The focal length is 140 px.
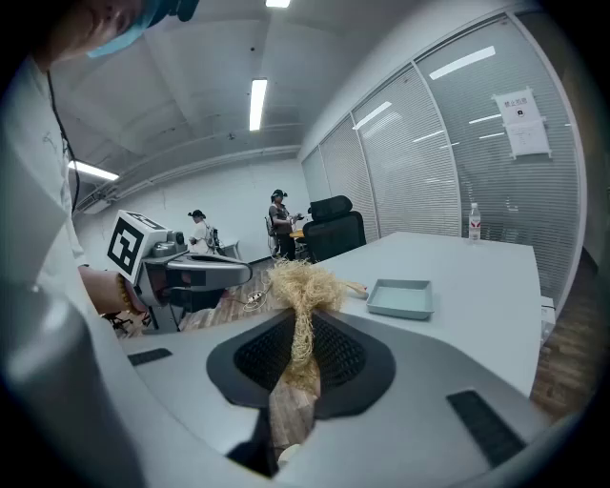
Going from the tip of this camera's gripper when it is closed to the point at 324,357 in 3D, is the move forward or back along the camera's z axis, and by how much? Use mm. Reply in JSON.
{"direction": "back", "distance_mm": 24}

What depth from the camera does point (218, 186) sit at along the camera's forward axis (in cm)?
298.6

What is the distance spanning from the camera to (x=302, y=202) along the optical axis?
3.567 meters

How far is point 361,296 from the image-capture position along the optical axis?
43.5cm

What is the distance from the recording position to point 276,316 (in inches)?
3.50

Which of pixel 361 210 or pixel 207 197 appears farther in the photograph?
pixel 207 197

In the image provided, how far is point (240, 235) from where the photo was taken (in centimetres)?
326.7

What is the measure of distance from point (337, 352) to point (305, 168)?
3621 millimetres

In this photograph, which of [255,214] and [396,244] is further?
[255,214]

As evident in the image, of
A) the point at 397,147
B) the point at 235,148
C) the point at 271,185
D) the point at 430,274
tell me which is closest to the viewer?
the point at 430,274

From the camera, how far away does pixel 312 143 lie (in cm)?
255.0

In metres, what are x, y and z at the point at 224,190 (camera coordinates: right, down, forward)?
(-1.976, -1.218, 3.033)

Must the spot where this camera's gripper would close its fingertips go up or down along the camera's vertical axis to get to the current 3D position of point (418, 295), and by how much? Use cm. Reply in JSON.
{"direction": "down", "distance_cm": 10.7}

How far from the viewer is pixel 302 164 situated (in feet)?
10.758

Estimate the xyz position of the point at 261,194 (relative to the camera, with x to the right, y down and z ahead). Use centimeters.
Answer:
(-112.0, -113.1, 331.4)

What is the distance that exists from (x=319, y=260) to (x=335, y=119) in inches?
83.37

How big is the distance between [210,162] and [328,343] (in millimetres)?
3752

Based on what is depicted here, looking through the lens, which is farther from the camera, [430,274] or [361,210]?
[361,210]

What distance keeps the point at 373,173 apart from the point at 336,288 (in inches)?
74.82

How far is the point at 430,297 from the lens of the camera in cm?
29.2

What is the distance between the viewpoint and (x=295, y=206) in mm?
3530

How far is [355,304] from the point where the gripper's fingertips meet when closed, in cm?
36.6

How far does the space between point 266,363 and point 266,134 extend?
11.775 feet

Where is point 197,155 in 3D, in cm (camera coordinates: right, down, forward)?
(-230.9, -180.0, 232.0)

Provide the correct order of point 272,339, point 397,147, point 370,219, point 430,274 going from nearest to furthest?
point 272,339 → point 430,274 → point 397,147 → point 370,219

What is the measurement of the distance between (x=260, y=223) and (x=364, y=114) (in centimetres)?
294.6

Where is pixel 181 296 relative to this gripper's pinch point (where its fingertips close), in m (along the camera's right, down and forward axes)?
(-0.141, 0.012, 0.024)
